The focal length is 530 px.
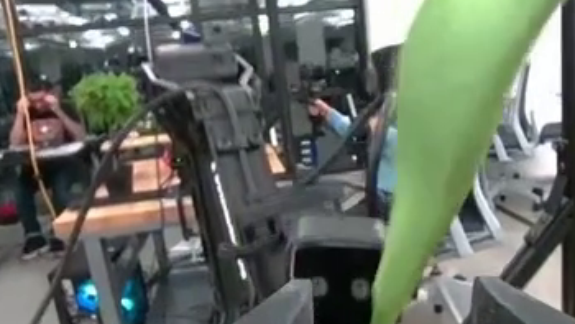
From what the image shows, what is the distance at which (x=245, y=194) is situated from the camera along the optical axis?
378 millimetres

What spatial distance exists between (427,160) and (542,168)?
399.9cm

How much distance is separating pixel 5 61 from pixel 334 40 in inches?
101.48

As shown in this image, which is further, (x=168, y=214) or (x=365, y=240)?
(x=168, y=214)

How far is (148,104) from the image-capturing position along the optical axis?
45.2cm

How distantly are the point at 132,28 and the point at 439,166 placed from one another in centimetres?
450.7

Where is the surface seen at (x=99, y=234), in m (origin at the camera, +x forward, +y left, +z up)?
(1.692, 0.571, -0.226)

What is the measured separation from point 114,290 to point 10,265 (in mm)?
2534

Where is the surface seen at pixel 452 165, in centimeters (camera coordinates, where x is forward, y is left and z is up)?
(8.4, -2.7, -0.1)

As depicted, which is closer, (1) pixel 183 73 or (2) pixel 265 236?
(2) pixel 265 236

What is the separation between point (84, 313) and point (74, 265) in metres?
0.205

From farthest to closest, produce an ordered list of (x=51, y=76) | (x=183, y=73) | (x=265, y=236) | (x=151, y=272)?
(x=51, y=76) > (x=151, y=272) > (x=183, y=73) > (x=265, y=236)

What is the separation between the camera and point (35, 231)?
4.049 m

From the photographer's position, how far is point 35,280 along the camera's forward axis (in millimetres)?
3603

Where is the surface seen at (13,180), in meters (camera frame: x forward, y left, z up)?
(3.900, 1.873, -0.137)

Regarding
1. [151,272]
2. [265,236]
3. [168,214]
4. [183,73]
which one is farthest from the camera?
[151,272]

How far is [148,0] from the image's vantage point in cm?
429.5

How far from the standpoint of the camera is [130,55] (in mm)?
4323

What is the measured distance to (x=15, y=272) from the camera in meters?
3.794

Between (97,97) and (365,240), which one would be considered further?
(97,97)

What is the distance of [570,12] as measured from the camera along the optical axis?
1.569 ft

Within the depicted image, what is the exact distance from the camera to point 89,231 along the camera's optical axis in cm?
168.4

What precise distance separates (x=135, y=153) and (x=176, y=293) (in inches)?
30.06
